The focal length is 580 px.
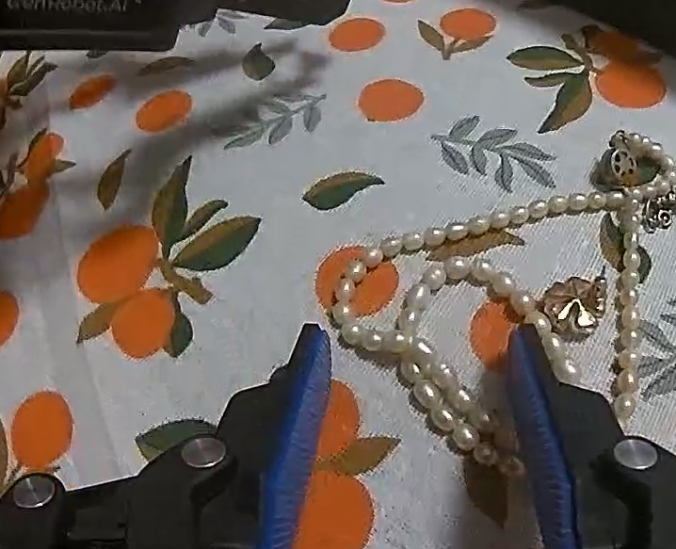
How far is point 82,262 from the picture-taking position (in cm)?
16.3

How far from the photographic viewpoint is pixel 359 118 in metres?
0.179

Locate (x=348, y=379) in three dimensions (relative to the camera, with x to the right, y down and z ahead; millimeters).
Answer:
(2, 24, 133)

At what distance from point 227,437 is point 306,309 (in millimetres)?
59

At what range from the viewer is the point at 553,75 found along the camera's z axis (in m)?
0.179

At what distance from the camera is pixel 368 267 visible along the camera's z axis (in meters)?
0.148

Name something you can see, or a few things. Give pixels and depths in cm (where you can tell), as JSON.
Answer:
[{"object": "pearl necklace", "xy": [457, 268]}, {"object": "gold pendant", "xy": [573, 305], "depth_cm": 13.0}]

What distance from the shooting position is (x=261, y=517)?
72mm

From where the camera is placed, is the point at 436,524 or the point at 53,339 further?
the point at 53,339

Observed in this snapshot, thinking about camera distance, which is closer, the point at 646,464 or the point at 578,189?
the point at 646,464

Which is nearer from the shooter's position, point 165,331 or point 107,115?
point 165,331

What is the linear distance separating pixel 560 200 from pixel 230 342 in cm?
9.4

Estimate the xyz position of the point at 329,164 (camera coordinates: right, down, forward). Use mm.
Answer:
(-3, -32, 170)

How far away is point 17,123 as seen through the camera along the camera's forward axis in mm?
206

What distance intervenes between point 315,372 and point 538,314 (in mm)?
56

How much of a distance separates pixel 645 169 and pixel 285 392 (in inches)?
4.85

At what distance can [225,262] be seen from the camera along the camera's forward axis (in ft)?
0.512

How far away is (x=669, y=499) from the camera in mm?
64
